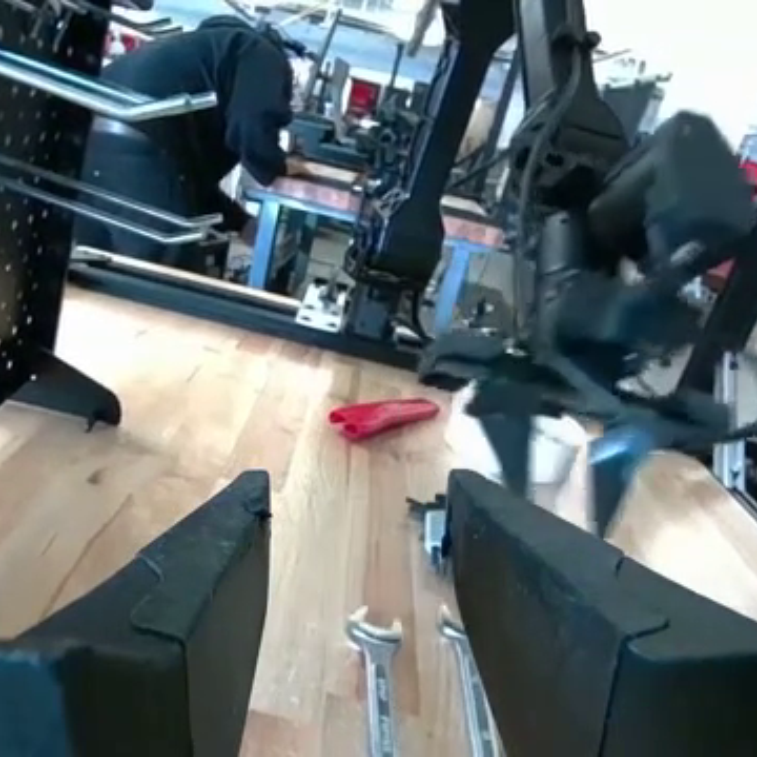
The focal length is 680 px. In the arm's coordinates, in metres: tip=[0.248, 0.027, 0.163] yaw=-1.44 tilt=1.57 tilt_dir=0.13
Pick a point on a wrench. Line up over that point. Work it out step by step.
Wrench: at (377, 640)
Spot straight below the gripper: below the image
Error right in the image: about 0.061 m
Error up in the image: about 0.180 m
Image right, in the arm's axes = (cos(yaw), sin(yaw)) = (cos(-1.44), sin(-1.44)) = (0.130, -0.991)
Image up, in the arm's axes = (-sin(yaw), cos(yaw)) = (0.991, 0.130)
Move = error right * image right + error up * image up = 0.061 * (0.130, -0.991) + 0.180 * (0.991, 0.130) = (0.186, -0.037) m
Target = tip + move = (0.248, 0.027) + (0.186, -0.037) = (0.434, -0.010) m
Length of the move = sqrt(0.186^2 + (-0.037)^2) = 0.190 m
Lined up to begin with (within 0.02 m)? 0.190 >= 0.02, so no
